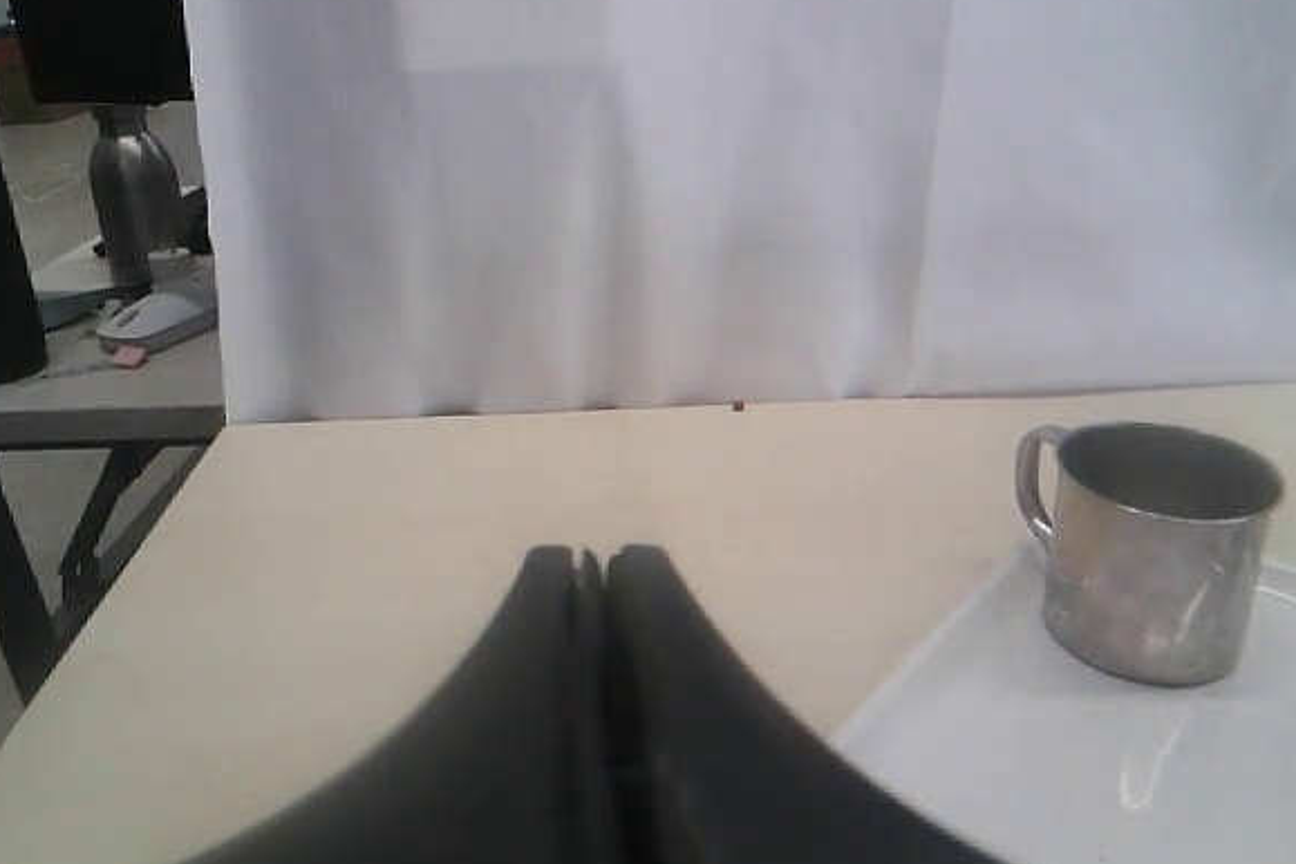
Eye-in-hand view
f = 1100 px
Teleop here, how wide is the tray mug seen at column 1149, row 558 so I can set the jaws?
9.6 centimetres

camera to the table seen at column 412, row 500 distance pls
59.5 centimetres

